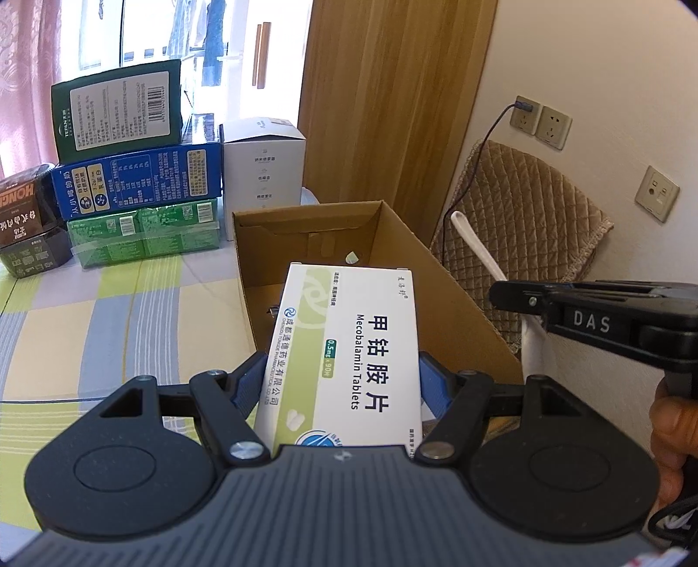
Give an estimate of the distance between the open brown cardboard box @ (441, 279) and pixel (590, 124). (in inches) 21.9 inches
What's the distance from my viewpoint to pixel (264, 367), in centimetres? 13.5 centimetres
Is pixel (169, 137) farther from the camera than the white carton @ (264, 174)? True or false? False
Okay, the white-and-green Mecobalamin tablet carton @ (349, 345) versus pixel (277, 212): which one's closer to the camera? The white-and-green Mecobalamin tablet carton @ (349, 345)
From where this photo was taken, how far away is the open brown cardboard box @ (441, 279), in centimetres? 35.1 centimetres
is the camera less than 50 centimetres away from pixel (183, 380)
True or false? True
